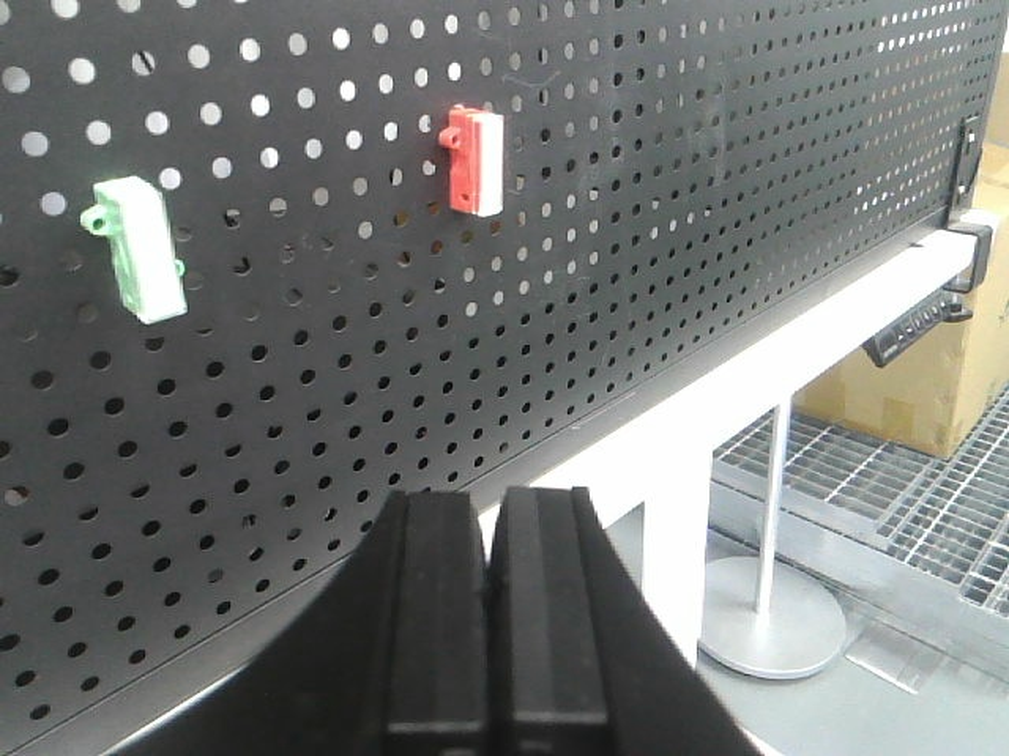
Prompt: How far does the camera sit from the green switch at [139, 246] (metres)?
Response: 0.214 metres

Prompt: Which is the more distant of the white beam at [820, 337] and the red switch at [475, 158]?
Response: The white beam

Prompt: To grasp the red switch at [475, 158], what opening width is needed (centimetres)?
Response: 2.0 centimetres

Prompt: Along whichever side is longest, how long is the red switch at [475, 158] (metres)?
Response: 0.038 metres

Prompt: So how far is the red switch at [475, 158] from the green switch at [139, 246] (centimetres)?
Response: 12.3 centimetres

